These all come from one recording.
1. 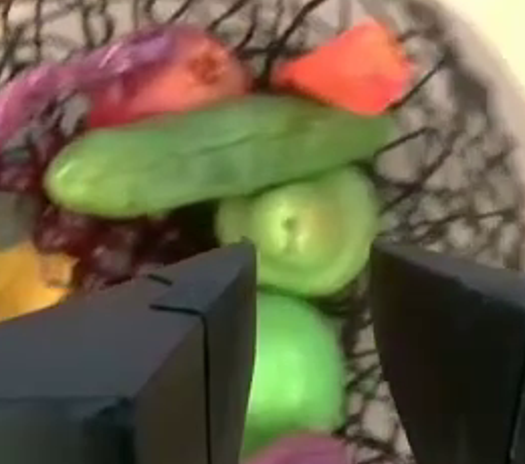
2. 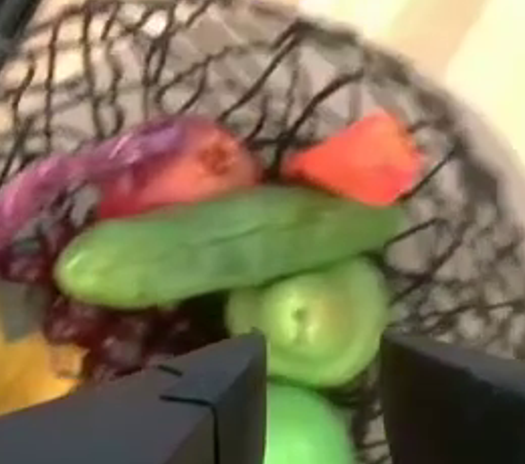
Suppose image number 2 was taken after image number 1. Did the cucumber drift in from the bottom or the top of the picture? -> The top.
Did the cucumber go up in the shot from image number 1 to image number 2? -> No.
